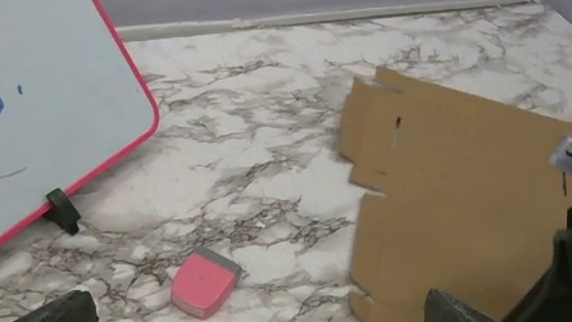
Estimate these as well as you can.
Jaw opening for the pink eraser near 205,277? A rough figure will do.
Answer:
0.04 m
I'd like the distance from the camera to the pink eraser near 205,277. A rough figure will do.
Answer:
0.45 m
